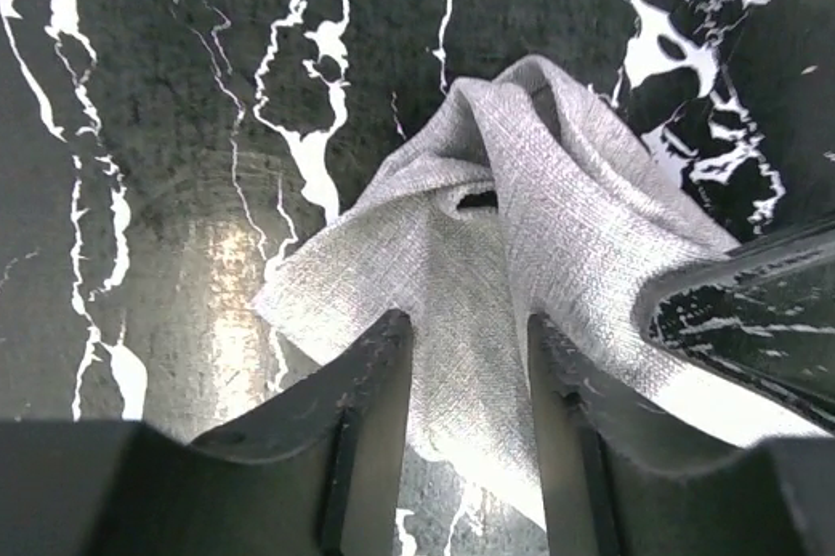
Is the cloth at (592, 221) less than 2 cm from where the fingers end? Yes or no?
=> No.
